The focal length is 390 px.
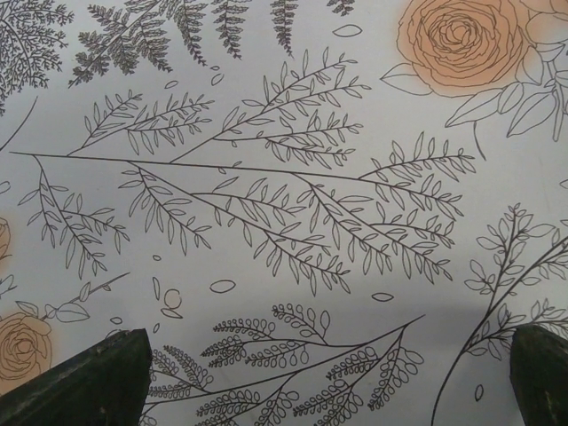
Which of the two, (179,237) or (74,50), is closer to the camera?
(179,237)

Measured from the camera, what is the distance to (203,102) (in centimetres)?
13.2

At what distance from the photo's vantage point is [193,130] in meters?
0.13

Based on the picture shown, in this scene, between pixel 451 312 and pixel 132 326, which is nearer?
pixel 451 312

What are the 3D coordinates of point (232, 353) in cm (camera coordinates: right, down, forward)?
(-1.5, 4.1, 11.3)

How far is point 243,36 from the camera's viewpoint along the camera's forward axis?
13.3 centimetres

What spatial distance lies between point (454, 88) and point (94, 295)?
12.9 centimetres

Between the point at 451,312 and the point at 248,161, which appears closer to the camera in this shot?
the point at 451,312

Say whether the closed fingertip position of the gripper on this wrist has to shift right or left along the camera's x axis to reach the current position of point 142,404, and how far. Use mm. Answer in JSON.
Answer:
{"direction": "left", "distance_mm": 45}

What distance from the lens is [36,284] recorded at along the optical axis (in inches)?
5.29

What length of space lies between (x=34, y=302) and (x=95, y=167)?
0.158ft

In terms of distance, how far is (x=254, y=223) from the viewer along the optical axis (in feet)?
0.39

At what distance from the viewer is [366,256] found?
0.11 metres

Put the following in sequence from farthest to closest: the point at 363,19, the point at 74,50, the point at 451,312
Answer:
the point at 74,50
the point at 363,19
the point at 451,312

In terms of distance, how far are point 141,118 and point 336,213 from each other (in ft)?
0.25

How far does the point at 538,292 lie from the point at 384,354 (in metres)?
0.04

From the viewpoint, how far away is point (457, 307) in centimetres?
9.9

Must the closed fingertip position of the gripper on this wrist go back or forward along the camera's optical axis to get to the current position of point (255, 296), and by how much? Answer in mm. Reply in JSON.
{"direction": "forward", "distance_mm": 19}

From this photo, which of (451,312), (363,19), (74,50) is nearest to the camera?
(451,312)

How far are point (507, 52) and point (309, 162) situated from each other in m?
0.07

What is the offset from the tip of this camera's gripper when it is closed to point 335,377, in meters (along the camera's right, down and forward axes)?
(0.003, 0.011, 0.009)

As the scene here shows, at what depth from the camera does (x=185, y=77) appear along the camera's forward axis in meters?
0.14

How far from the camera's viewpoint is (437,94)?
0.11 m

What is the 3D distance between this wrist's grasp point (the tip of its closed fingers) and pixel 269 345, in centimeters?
2.2

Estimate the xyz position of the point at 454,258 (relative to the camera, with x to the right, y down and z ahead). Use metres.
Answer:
(0.047, 0.013, 0.101)

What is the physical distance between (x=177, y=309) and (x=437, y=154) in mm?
90

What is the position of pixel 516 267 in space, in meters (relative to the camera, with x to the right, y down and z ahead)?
(0.062, 0.015, 0.096)
